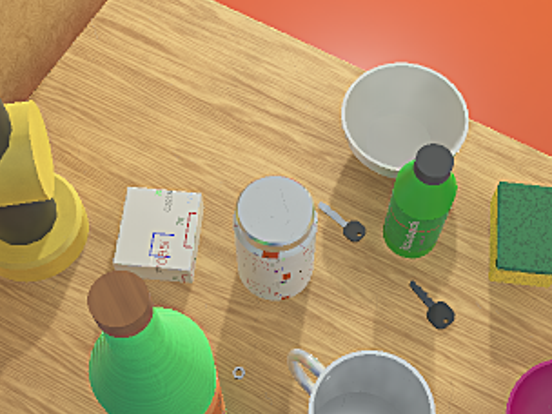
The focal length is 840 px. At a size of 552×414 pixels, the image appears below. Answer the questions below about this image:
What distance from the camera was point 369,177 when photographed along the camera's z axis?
78.9 centimetres

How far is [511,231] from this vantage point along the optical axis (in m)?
0.72

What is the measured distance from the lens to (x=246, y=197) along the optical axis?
64.8 cm

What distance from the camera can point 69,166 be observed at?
2.604 feet

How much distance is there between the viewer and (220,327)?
0.72m

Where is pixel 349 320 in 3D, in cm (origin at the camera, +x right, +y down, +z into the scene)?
(6.4, 9.9, 72.3)

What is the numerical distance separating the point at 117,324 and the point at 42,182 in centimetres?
25.3

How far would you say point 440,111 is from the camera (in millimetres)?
797

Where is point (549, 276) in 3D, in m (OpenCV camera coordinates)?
(0.238, 0.060, 0.714)

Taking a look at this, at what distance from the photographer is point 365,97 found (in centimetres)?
79.9

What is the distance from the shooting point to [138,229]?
73.2 centimetres

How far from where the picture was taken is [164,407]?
48.9 cm

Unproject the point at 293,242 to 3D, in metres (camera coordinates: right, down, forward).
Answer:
(0.013, 0.027, 0.633)
